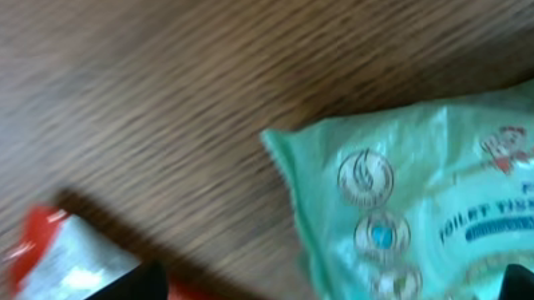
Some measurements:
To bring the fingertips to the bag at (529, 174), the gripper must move 5.2cm to the right, 1.1cm up and 2.8cm forward.
